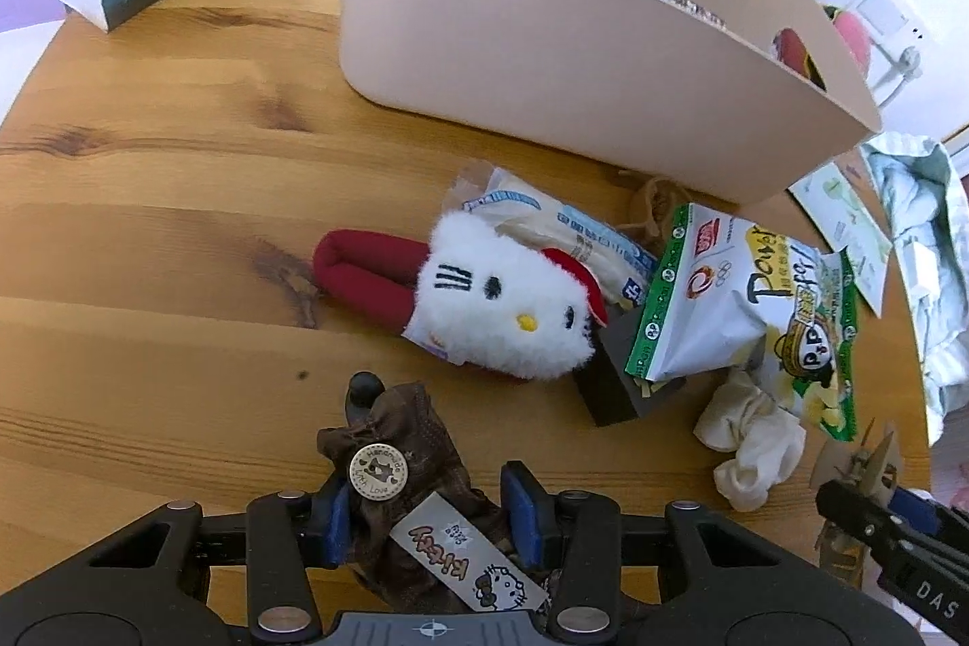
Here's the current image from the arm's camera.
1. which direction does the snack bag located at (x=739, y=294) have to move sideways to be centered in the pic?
left
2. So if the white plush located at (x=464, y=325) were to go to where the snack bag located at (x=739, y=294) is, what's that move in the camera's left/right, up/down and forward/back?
right: 10.5 cm, up: 1.3 cm, back: 0.4 cm
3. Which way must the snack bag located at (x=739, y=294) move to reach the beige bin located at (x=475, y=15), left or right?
left
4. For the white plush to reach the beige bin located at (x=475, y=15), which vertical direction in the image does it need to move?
up
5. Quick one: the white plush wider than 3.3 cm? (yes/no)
yes
